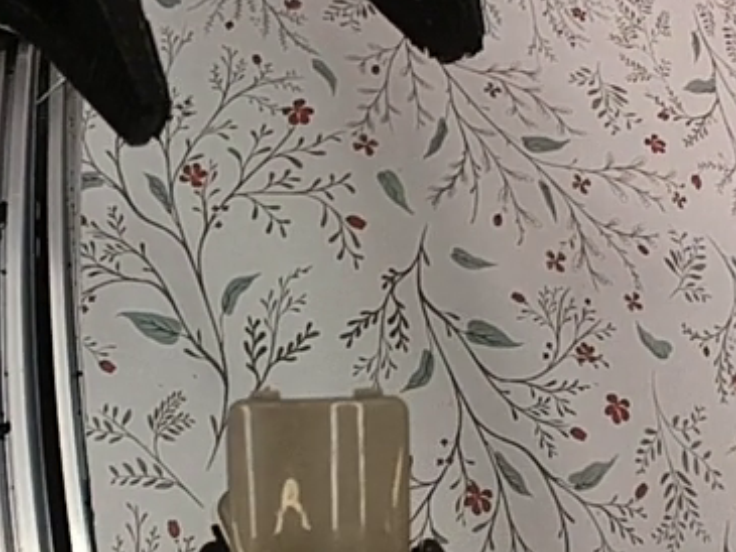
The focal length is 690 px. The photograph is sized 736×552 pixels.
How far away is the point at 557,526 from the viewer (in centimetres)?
32.9

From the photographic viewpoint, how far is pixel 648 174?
438mm

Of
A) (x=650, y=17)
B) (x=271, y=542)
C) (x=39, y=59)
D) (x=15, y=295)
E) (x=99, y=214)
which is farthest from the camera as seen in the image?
(x=650, y=17)

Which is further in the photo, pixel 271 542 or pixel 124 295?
pixel 124 295

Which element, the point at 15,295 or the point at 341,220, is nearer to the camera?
the point at 15,295

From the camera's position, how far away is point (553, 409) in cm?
35.6

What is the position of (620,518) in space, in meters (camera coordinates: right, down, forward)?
(0.134, 0.130, 0.335)

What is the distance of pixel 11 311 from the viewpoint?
0.33 meters

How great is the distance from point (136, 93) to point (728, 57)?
1.851ft

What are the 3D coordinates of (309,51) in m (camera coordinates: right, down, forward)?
(-0.038, -0.147, 0.434)

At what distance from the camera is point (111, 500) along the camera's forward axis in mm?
299

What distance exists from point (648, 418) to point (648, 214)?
135 millimetres

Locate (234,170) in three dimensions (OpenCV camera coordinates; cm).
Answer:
(-7.6, -6.1, 38.7)

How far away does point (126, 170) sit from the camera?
374 mm

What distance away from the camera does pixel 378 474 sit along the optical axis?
8.6 cm

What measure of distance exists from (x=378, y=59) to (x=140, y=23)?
1.193ft

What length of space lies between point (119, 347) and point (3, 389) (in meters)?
0.07

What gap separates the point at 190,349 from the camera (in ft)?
1.11

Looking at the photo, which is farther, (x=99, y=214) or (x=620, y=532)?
(x=99, y=214)

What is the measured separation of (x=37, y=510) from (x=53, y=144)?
0.698 feet

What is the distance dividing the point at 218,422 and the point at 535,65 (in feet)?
1.06

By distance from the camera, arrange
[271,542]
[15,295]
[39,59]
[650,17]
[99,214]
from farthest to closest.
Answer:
[650,17], [39,59], [99,214], [15,295], [271,542]

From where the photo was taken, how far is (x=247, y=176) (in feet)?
1.26
